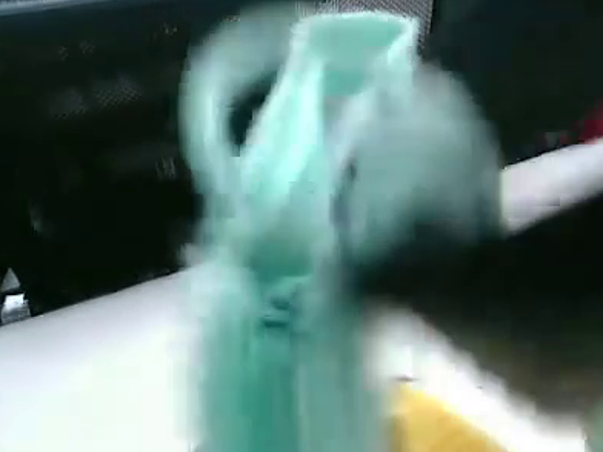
Comparing the surface at [94, 449] and the surface at [17, 149], the more distant object is the surface at [17, 149].
The additional distance from the camera to the surface at [89, 408], beyond the surface at [511, 443], is 8.1 cm.
Looking through the camera, the surface at [80, 43] is about 49.0 cm away.
